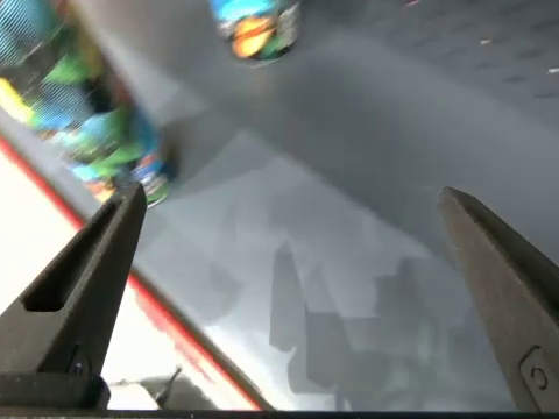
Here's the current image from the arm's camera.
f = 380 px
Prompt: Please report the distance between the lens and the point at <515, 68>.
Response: 12.1 inches

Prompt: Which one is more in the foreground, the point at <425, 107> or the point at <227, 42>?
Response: the point at <425, 107>

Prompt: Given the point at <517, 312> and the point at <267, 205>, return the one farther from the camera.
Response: the point at <267, 205>

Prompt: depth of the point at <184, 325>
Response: 10.2 inches

